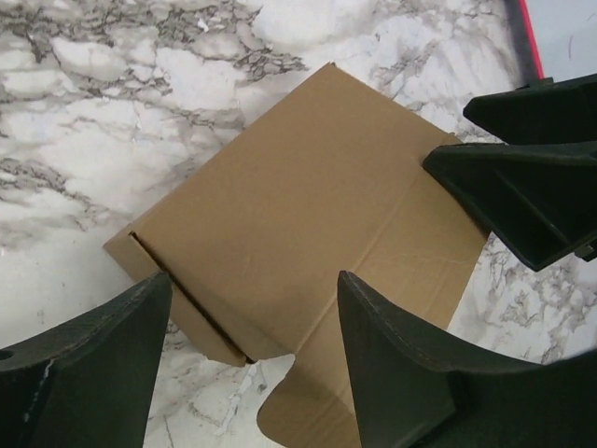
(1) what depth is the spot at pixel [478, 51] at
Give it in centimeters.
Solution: 50.2 centimeters
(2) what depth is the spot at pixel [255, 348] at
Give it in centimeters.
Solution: 18.1 centimeters
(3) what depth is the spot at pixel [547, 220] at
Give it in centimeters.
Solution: 20.2 centimeters
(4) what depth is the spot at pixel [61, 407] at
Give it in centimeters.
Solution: 6.7 centimeters
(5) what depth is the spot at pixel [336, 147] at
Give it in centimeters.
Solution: 22.6 centimeters
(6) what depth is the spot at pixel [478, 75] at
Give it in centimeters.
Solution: 49.7 centimeters
